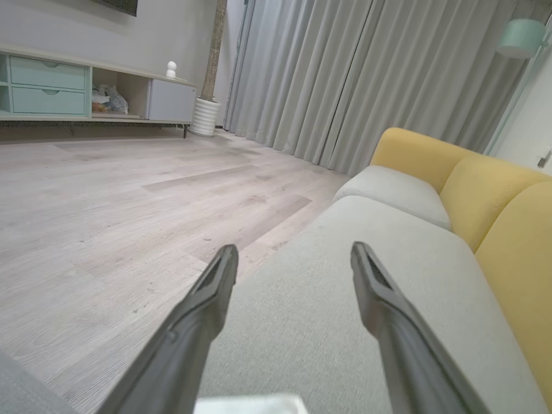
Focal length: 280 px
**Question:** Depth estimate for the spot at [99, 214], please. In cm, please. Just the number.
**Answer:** 120.3

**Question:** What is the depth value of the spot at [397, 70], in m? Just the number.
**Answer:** 2.910

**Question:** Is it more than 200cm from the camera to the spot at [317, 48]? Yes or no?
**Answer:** yes

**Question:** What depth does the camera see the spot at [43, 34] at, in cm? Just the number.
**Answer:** 185.7

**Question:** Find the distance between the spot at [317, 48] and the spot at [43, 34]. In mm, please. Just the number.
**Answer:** 2405

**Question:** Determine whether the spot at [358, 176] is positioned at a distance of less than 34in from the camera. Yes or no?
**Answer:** no

